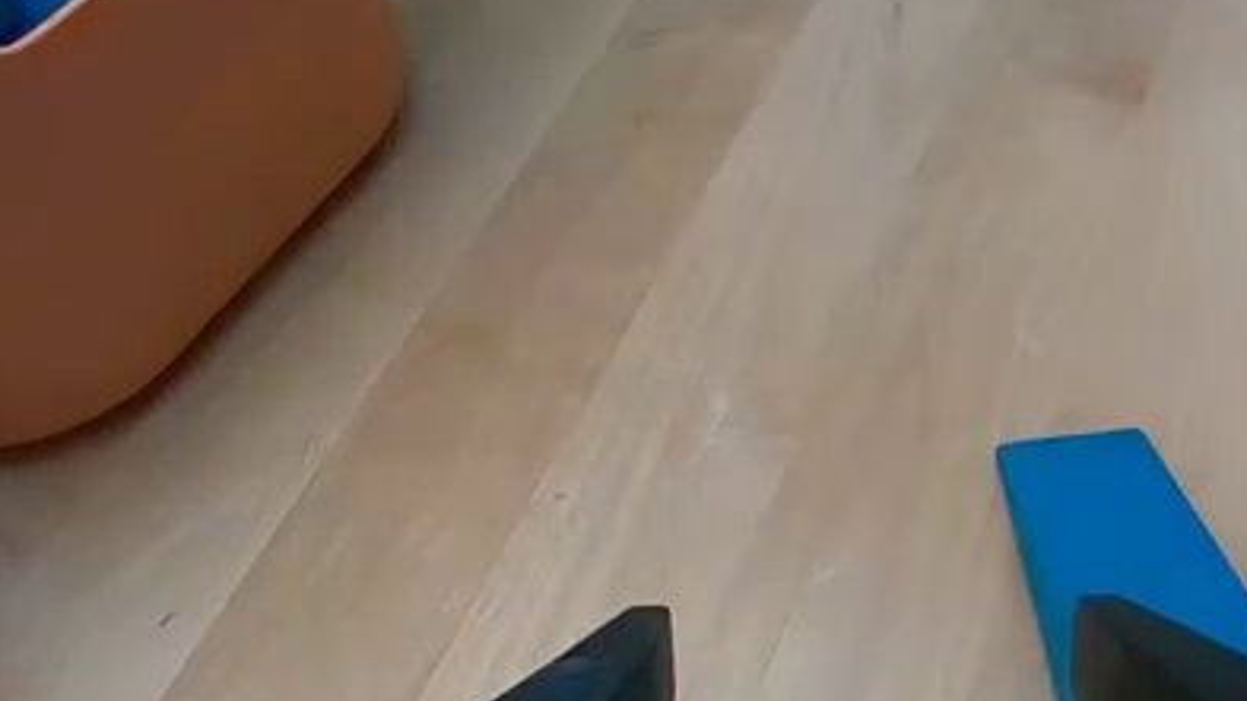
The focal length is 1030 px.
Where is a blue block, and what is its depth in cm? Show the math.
Location: (1108, 524)
Endpoints: (1033, 592), (1209, 537)
Size in the image = √((1209 − 1033)² + (592 − 537)²) = 184 px
True size ≈ 3.3 cm
Distance = focal length × true size / size in the image = 1030 × 3.3 / 184 = 18.5 cm
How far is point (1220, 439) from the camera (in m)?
0.204
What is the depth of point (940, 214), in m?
0.239
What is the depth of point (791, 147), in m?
0.254
